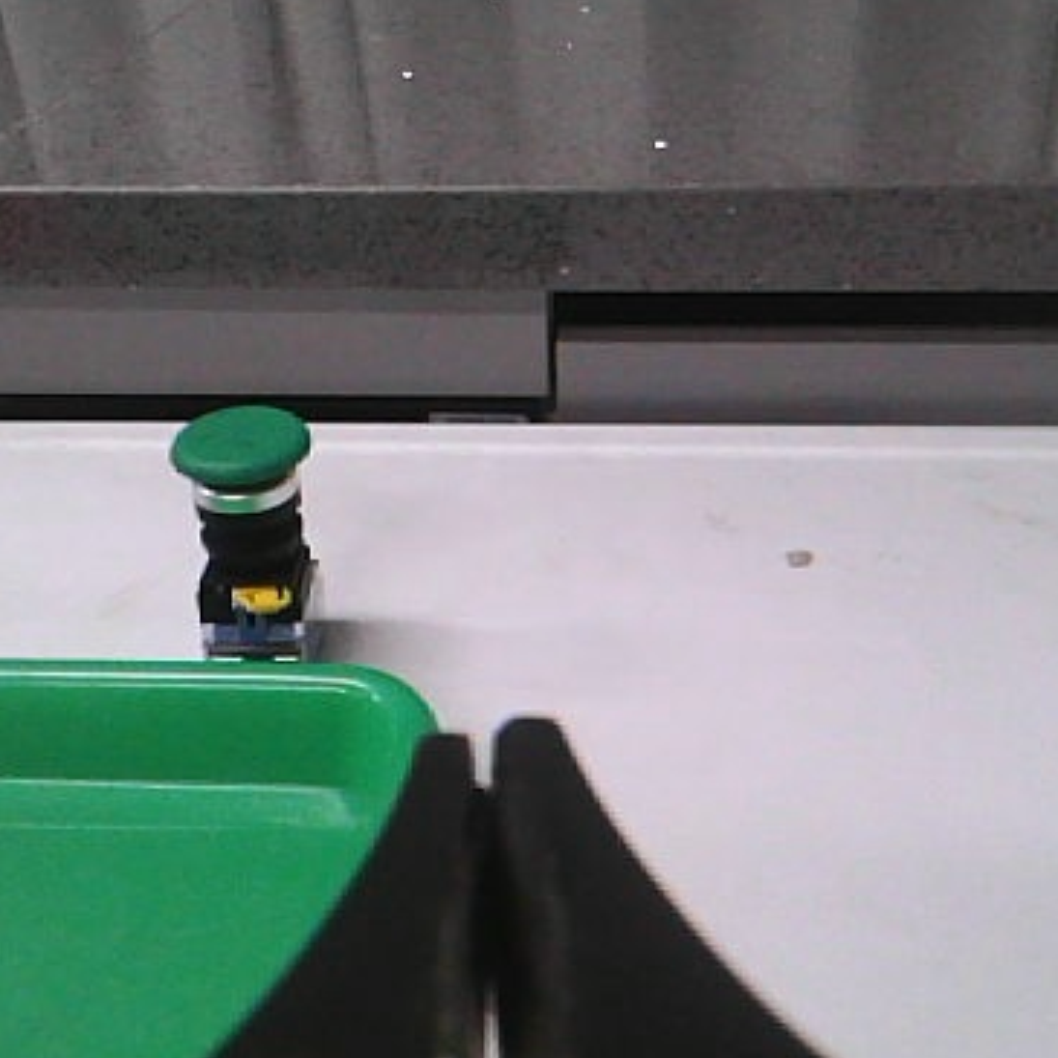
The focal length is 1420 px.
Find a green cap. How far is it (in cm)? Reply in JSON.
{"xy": [242, 447], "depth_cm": 38.9}
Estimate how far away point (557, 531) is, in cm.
48.6
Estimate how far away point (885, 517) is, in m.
0.49
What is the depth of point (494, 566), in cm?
47.0
